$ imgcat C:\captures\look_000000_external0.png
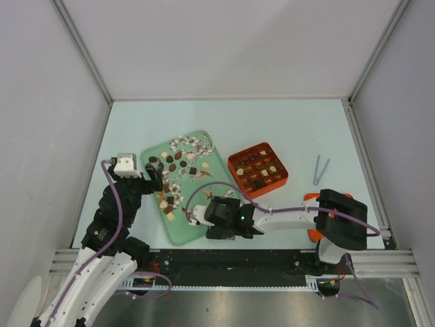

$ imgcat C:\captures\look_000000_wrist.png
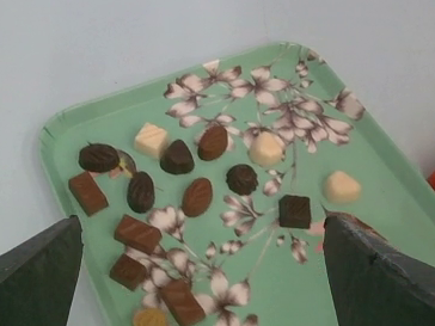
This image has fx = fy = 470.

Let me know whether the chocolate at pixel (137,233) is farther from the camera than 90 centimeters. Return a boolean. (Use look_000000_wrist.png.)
false
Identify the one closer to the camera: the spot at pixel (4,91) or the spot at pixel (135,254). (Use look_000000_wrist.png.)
spot at pixel (135,254)
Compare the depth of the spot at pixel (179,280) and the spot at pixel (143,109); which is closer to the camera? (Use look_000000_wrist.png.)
spot at pixel (179,280)
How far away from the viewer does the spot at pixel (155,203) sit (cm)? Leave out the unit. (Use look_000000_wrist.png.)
40.3
